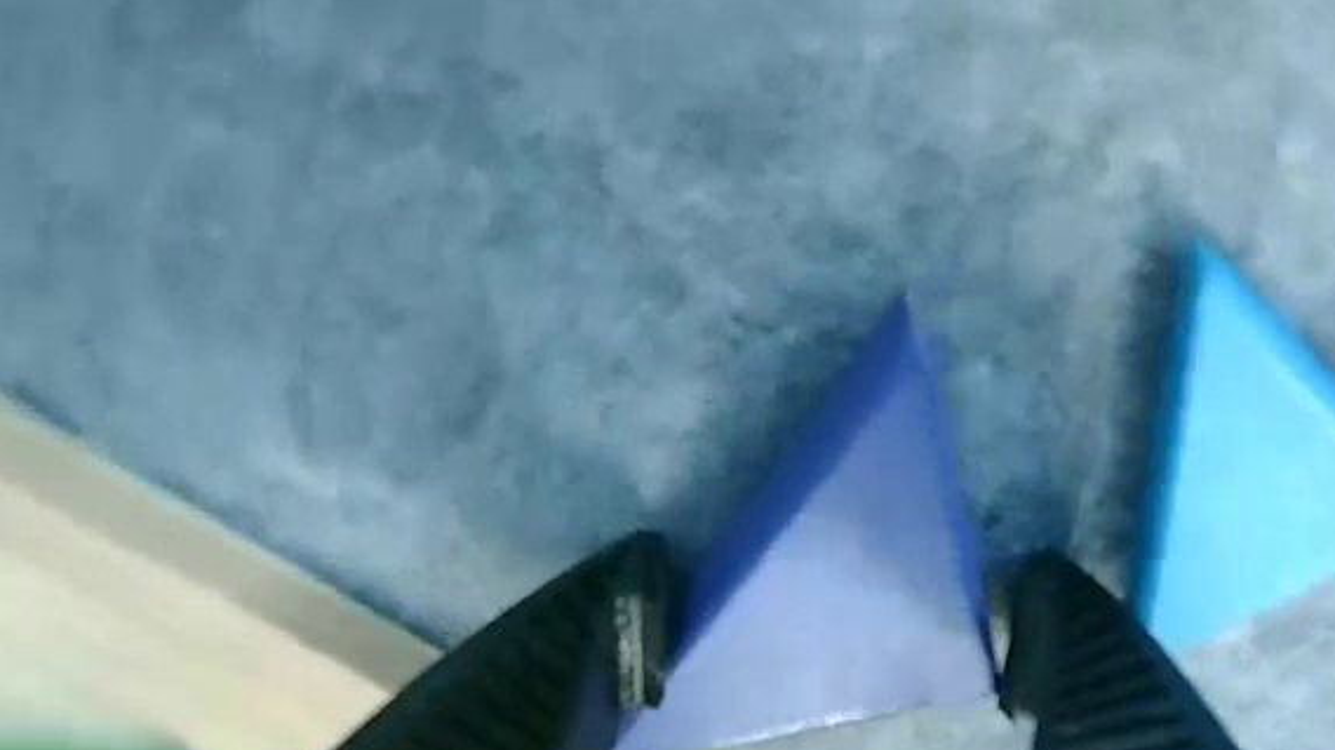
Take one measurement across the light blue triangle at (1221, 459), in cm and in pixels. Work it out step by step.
Real size ≈ 2.6 cm
Opposite edges: (1134, 540), (1324, 365)
Size in the image = √((1324 - 1134)² + (540 - 365)²) = 258 px
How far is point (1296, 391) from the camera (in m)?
0.094
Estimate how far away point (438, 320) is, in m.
0.103
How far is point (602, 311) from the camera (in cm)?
10.2
